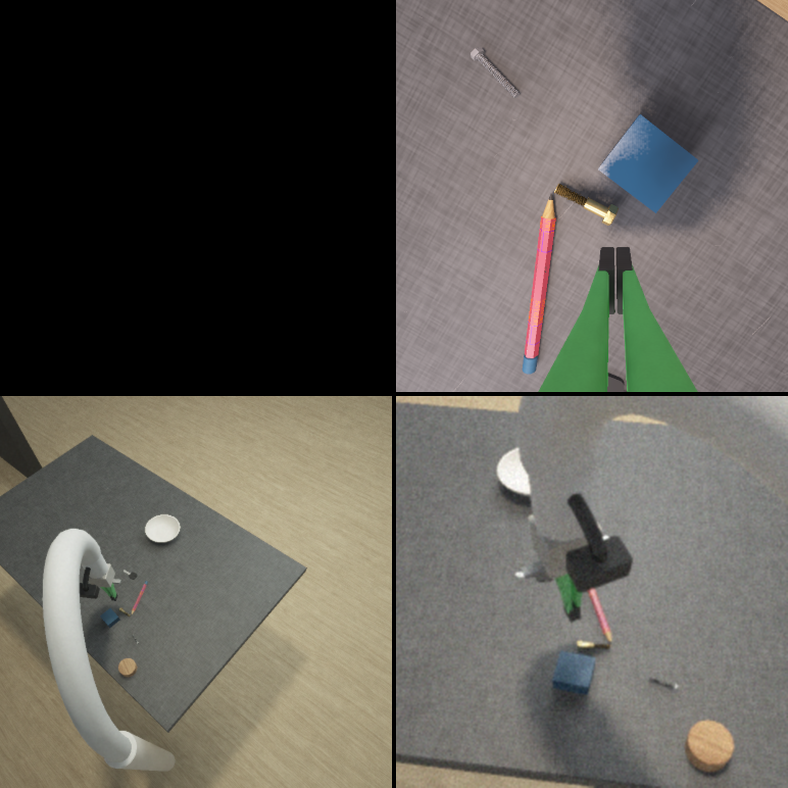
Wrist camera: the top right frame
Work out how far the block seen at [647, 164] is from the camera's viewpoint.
about 19.8 cm
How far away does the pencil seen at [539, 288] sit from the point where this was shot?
about 23.6 cm
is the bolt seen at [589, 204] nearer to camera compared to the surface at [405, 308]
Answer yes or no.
yes
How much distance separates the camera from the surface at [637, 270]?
about 23.7 cm
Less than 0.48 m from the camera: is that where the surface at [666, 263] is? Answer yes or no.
yes
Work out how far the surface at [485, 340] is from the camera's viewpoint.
about 25.9 cm
